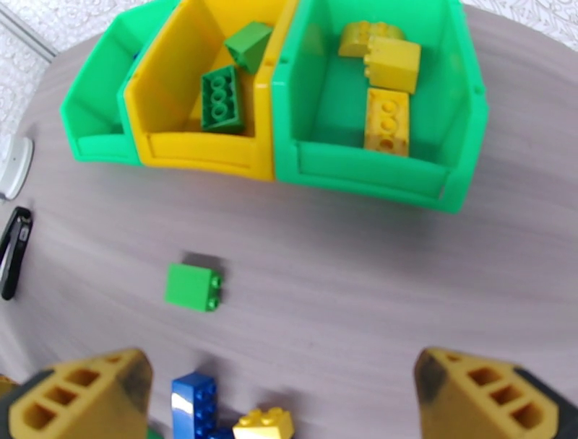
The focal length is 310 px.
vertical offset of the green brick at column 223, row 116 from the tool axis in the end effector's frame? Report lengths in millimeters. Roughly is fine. 54 mm up
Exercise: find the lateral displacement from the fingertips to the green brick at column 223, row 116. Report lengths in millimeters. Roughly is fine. 52 mm to the left
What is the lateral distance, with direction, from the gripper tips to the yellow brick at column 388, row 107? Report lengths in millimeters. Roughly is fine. 74 mm to the right
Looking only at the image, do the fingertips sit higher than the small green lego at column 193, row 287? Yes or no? No
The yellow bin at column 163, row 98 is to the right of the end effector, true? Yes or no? No
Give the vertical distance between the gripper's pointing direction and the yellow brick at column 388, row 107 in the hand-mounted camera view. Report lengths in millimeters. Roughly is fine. 66 mm up
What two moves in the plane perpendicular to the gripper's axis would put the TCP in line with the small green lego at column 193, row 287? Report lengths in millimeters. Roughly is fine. 70 mm to the left / 55 mm down
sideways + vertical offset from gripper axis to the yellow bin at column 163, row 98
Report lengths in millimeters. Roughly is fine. 105 mm to the left / 74 mm up
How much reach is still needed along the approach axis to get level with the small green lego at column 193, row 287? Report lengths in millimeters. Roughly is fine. 108 mm
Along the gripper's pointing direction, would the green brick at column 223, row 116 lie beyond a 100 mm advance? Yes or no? Yes
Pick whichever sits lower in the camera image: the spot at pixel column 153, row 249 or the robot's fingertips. The robot's fingertips
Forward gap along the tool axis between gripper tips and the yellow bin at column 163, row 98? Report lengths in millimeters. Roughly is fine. 188 mm
